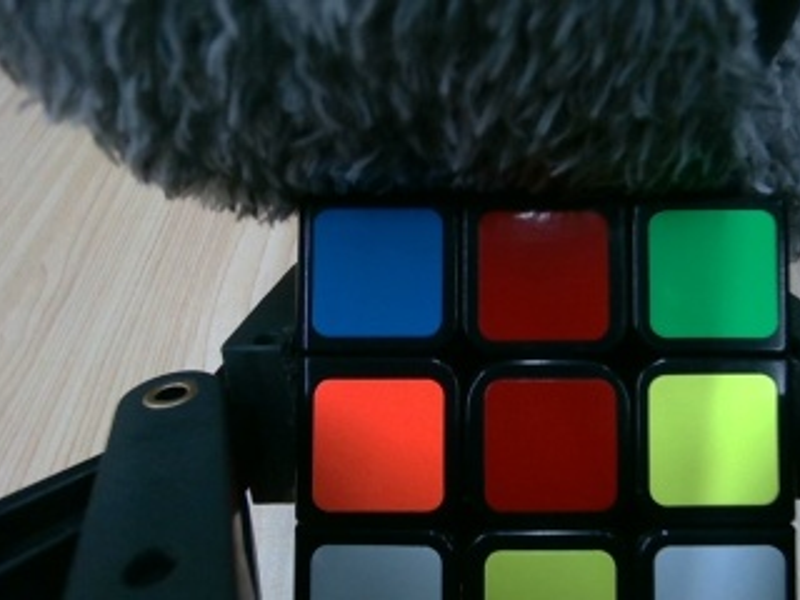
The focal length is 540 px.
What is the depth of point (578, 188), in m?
0.070
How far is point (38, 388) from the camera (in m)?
0.214
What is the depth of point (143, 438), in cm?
6.1
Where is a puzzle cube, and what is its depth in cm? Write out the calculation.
Pixel: (548, 413)
Edges: (301, 398), (791, 398)
Span in the image = 791 - 301 = 490 px
Physical span: about 6.3 cm
Depth = focal length * physical span / span in the image = 540 * 6.3 / 490 = 6.9 cm
